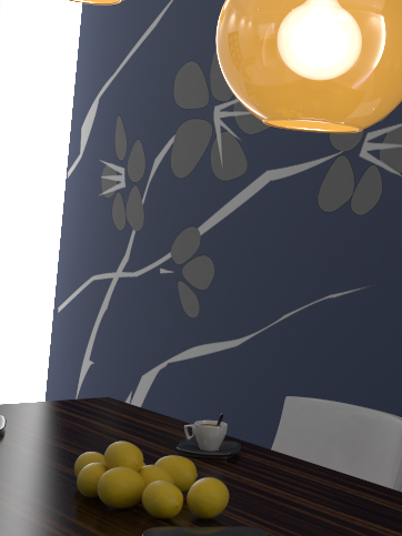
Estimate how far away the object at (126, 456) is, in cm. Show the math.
Endpoints: (104, 456), (143, 456)
True size ~ 7.8 cm
Apparent size = 143 - 104 = 39 px
Focal length ~ 980 px
Distance = focal length * true size / apparent size = 980 * 7.8 / 39 = 196.0 cm
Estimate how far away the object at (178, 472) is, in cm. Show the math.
Endpoints: (160, 457), (190, 487)
True size ~ 8.7 cm
Apparent size = sqrt((190 - 160)**2 + (487 - 457)**2) = 42 px
Distance = focal length * true size / apparent size = 980 * 8.7 / 42 = 203.0 cm
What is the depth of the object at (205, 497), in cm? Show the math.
Endpoints: (185, 497), (229, 497)
True size ~ 8.4 cm
Apparent size = 229 - 185 = 44 px
Distance = focal length * true size / apparent size = 980 * 8.4 / 44 = 187.1 cm
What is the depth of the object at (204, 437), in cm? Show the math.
Endpoints: (184, 427), (227, 427)
True size ~ 10.7 cm
Apparent size = 227 - 184 = 43 px
Distance = focal length * true size / apparent size = 980 * 10.7 / 43 = 243.9 cm
